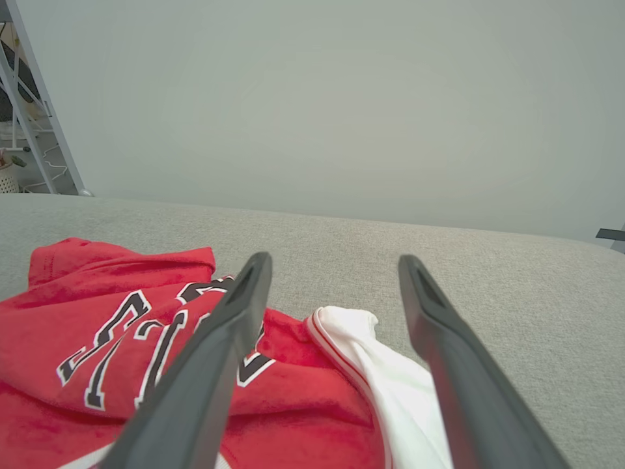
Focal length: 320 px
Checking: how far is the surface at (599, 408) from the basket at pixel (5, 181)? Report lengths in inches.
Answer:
72.1 inches.
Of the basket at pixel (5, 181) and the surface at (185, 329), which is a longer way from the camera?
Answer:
The basket at pixel (5, 181).
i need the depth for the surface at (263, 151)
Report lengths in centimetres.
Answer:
63.4 centimetres.
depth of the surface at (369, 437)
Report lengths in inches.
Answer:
7.2 inches.
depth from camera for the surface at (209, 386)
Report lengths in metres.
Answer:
0.067 metres.
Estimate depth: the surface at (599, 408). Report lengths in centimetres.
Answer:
20.1 centimetres.
